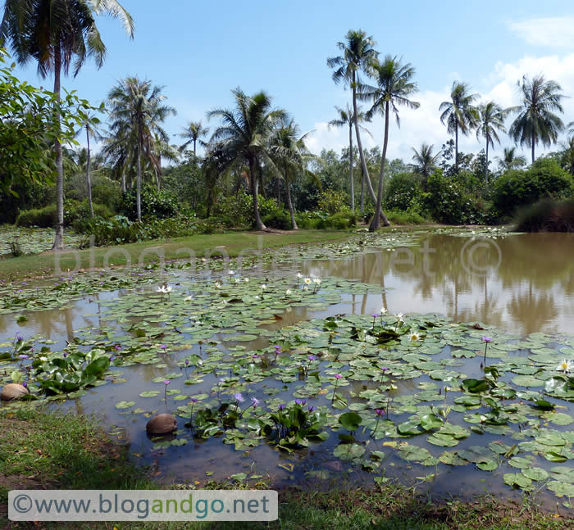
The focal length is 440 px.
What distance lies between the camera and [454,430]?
2.89m

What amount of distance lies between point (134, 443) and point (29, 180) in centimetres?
205

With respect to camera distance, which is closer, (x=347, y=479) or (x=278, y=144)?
(x=347, y=479)

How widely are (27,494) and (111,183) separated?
146 feet

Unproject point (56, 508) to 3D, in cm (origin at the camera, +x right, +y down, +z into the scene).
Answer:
(-113, 120, 215)

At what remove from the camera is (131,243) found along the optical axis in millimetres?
17453

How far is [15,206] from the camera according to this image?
39219 mm

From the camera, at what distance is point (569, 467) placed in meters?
2.47

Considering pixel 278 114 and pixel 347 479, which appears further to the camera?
pixel 278 114

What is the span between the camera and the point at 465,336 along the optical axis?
4891mm

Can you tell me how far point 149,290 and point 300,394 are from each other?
5585 millimetres

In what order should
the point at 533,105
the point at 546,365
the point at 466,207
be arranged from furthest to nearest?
the point at 533,105 → the point at 466,207 → the point at 546,365

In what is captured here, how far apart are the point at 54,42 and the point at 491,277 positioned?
15.3 m

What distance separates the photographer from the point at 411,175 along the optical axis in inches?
1663

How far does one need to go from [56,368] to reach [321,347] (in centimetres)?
254

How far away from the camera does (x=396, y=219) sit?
98.8ft

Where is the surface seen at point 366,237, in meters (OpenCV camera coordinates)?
(3.99, -1.41, 22.02)

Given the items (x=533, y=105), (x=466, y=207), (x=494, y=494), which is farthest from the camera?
(x=533, y=105)

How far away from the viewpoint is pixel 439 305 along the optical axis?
670 cm

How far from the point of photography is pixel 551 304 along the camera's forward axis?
6535mm

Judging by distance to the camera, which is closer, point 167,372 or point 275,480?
point 275,480

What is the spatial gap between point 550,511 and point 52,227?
122 feet

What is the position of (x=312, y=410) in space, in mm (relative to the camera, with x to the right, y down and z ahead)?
(173, 1011, 3025)
